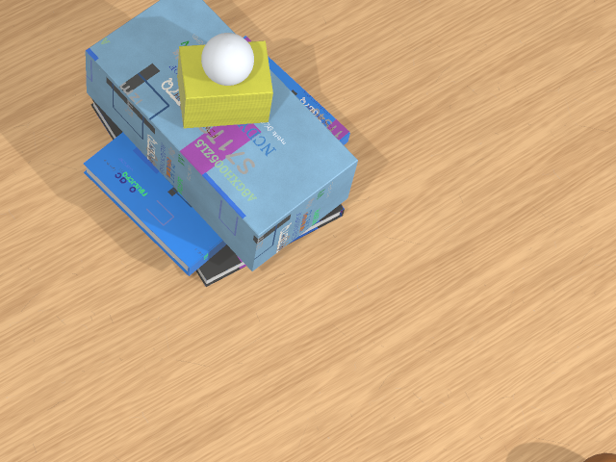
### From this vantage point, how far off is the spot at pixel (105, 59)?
146 cm.

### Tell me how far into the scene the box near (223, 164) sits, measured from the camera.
Around 143 cm.

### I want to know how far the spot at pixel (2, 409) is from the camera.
Depth: 143 cm.

